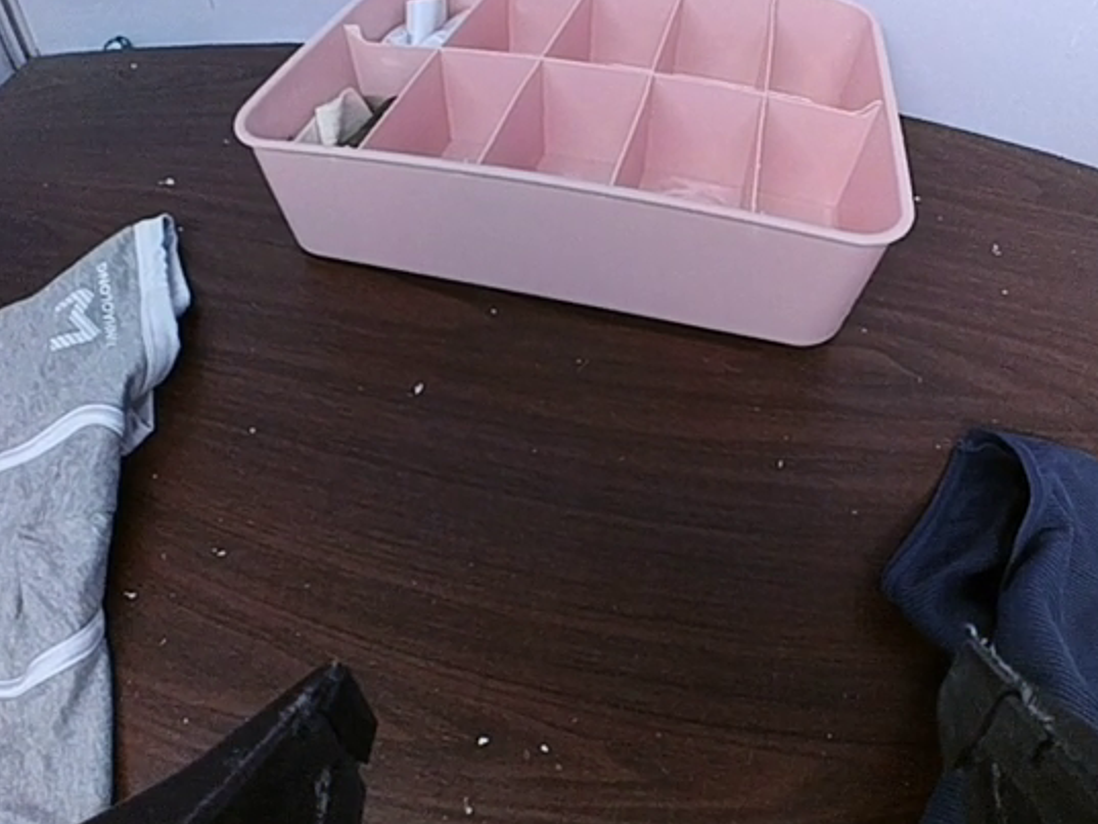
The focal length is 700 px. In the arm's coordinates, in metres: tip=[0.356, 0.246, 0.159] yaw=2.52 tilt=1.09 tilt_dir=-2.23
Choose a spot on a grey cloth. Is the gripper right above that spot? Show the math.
Grey cloth: pixel (76, 356)
Spot straight below the gripper: (629, 772)
Offset right in the picture ~ -0.281 m
Offset up in the picture ~ 0.149 m
Picture right, in the arm's axes = (cos(yaw), sin(yaw)) = (cos(2.52), sin(2.52)) = (-0.813, 0.582)
Picture up, in the arm's axes = (-sin(yaw), cos(yaw)) = (-0.582, -0.813)
Move = offset right * picture right + offset up * picture up = -0.281 * (-0.813, 0.582) + 0.149 * (-0.582, -0.813) = (0.142, -0.285) m
Goal = tip + move = (0.356, 0.246) + (0.142, -0.285) = (0.498, -0.039) m
Distance to move = sqrt(0.142**2 + (-0.285)**2) = 0.318 m
Lined up (within 0.02 m)? 0.318 >= 0.02, so no
